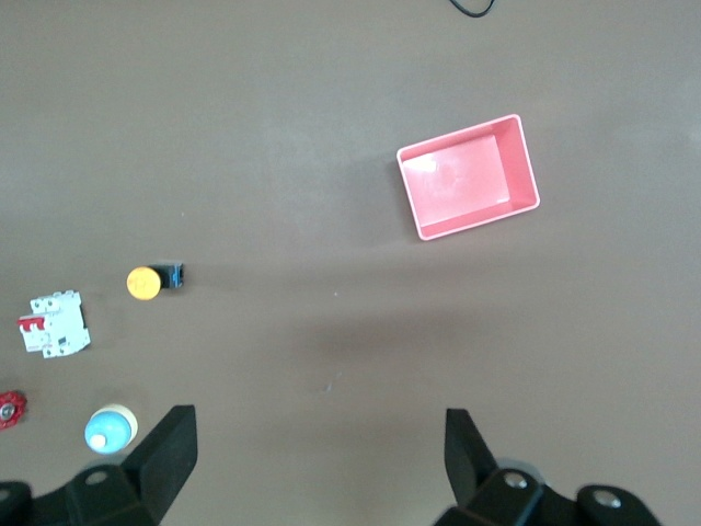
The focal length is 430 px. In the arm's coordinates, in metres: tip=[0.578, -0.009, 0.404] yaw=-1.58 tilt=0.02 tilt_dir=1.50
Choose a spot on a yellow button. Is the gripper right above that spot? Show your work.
Yellow button: pixel (142, 279)
Spot straight below the gripper: (350, 274)
Gap right in the image ≈ -0.247 m
Gap up in the image ≈ 0.005 m
Image right, in the arm's axes = (cos(yaw), sin(yaw)) = (cos(-1.58), sin(-1.58)) = (-0.009, -1.000)
Image up, in the arm's axes = (-sin(yaw), cos(yaw)) = (1.000, -0.009)
Move = gap right · image right + gap up · image up = -0.247 · (-0.009, -1.000) + 0.005 · (1.000, -0.009) = (0.007, 0.247) m
New position = tip + move = (0.578, -0.009) + (0.007, 0.247) = (0.585, 0.238) m
Distance to move = √(0.007² + 0.247²) = 0.247 m
Lined up (within 0.02 m)? 0.247 ≥ 0.02, so no
